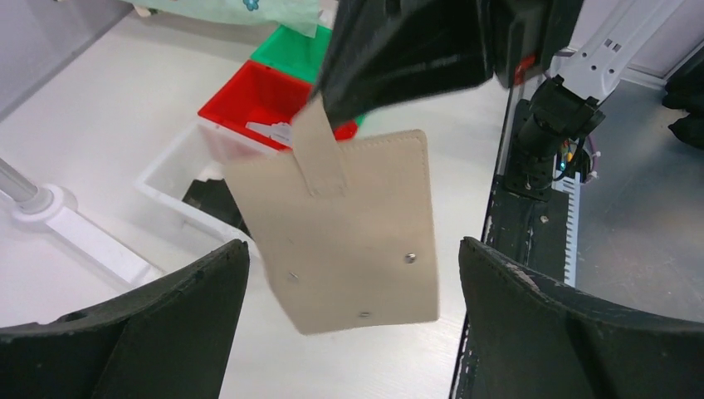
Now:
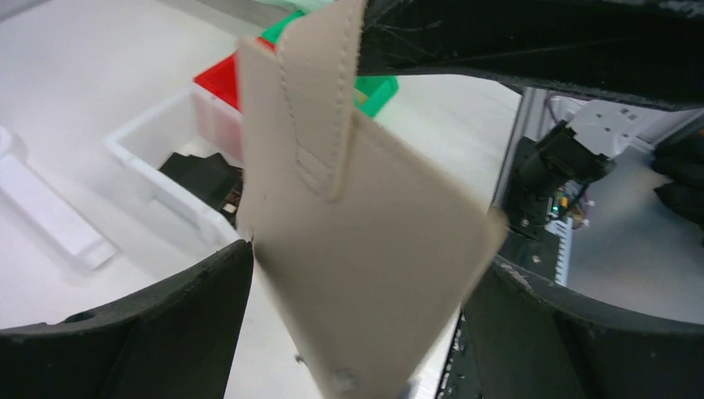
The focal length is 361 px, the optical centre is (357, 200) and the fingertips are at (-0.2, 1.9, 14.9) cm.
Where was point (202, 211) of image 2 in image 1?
[223, 229]
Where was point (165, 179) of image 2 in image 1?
[189, 208]
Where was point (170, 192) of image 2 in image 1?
[195, 218]
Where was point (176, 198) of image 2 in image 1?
[200, 222]
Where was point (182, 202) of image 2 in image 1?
[205, 224]
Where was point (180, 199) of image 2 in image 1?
[204, 222]
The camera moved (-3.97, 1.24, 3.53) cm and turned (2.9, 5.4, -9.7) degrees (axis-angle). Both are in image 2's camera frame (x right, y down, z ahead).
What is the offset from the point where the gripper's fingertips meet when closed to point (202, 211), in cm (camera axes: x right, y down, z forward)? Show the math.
Same point in image 1: (223, 229)
Lens distortion: small
Without the rotation = (223, 229) rotated by (-2.9, -5.4, 9.7) degrees = (178, 222)
Disparity in x = 178 - 202 = -24 px
Pixels from centre = 178 - 357 = -179 px
Depth = (focal length * move right - pixels from centre * move ahead) / disparity = (361 * (-3.97) - (-179) * 3.53) / (-24) = (-1433.17 - (-631.87)) / (-24) = -801.3 / (-24) = 33.4 cm
Right of the camera = (x - centre x) * depth / focal length = (202 - 357) * 33.4 / 361 = -14.3 cm
Down from the camera = (y - centre y) * depth / focal length = (211 - 200) * 33.4 / 361 = 1.0 cm
Offset = (right, down, depth) - fingertips = (-14.3, 1.0, 33.4) - (-0.2, 1.9, 14.9) = (-14.1, -0.9, 18.5) cm
Between the fingers? no
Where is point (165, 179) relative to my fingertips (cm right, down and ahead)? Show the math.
Same point in image 1: (189, 208)
Lens distortion: small
Without the rotation = (189, 208) rotated by (-2.9, -5.4, 9.7) degrees = (145, 194)
Disparity in x = 145 - 165 = -20 px
Pixels from centre = 145 - 357 = -212 px
Depth = (focal length * move right - pixels from centre * move ahead) / disparity = (361 * (-3.97) - (-212) * 3.53) / (-20) = (-1433.17 - (-748.36)) / (-20) = -684.81 / (-20) = 34.2 cm
Right of the camera ~ -18.4 cm
Down from the camera ~ -2.0 cm
Offset = (right, down, depth) - fingertips = (-18.4, -2.0, 34.2) - (-0.2, 1.9, 14.9) = (-18.2, -3.9, 19.3) cm
Between the fingers? no
